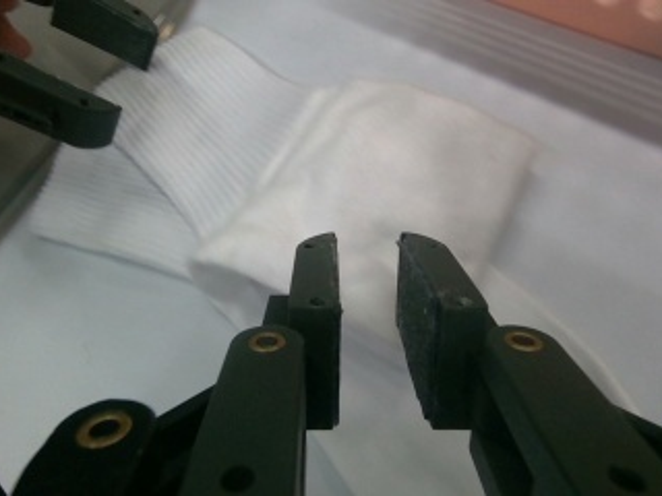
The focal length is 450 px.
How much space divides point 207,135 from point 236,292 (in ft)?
0.248

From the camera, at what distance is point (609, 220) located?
0.142 metres

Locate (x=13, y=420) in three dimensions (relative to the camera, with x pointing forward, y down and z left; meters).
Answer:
(0.178, 0.069, 0.127)

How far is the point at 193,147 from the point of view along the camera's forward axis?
0.198m

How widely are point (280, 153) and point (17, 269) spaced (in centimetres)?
13.4

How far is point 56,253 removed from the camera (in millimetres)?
202

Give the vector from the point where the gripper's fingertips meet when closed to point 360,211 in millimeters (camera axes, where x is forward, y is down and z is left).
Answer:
(38, -19, -1)

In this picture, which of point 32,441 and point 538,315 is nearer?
point 538,315

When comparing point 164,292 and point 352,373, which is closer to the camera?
point 352,373

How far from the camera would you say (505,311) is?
0.142 m

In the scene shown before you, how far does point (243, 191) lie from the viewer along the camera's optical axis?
18.2 centimetres

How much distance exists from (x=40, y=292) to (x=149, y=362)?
0.070 metres

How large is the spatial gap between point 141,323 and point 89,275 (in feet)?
0.122

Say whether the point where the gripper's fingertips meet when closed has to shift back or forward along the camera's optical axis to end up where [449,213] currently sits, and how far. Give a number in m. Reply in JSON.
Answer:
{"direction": "forward", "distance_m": 0.028}

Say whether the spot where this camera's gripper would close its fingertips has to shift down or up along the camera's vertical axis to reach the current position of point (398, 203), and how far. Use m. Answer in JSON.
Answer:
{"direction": "up", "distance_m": 0.021}

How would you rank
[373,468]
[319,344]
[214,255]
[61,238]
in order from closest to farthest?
[319,344]
[373,468]
[214,255]
[61,238]

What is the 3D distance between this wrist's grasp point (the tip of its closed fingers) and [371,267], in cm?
2.3

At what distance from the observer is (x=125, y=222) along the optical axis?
7.71 inches

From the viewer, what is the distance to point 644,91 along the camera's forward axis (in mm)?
153

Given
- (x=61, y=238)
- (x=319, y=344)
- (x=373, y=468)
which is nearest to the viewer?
(x=319, y=344)

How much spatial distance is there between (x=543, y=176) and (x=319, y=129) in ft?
0.277

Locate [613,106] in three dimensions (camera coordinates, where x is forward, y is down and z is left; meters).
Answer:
(0.154, -0.049, -0.098)

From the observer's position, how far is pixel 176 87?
0.707 ft

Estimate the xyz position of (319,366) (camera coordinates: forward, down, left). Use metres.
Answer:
(0.072, 0.019, 0.002)

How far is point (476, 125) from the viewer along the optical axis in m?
0.160

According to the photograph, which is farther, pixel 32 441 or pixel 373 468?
pixel 32 441

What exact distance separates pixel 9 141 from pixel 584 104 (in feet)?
0.885
